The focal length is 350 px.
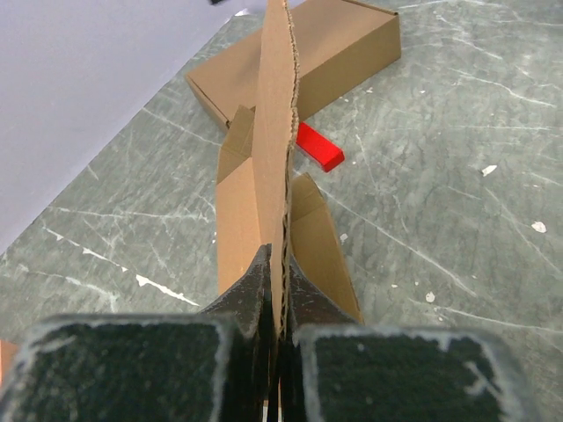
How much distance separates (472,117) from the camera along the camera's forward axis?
370mm

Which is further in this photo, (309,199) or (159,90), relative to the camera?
(159,90)

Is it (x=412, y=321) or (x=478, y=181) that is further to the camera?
(x=478, y=181)

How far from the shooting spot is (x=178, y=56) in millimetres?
711

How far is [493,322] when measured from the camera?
9.76 inches

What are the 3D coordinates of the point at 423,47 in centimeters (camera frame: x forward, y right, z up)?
(47.7, 20.0, 23.2)

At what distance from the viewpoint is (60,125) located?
0.558 metres

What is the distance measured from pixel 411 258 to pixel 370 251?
36mm

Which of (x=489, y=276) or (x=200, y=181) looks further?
(x=200, y=181)

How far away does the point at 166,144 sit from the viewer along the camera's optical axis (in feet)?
1.778

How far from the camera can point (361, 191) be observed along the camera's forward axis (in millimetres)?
360

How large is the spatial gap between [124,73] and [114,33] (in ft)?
0.214

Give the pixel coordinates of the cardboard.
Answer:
(279, 299)

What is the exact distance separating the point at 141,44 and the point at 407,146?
1.766 feet

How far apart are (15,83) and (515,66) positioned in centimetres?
66.9

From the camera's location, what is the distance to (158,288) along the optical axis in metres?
0.371

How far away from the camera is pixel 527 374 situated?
224 mm

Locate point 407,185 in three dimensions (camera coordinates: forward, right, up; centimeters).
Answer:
(34.5, 12.8, 2.8)
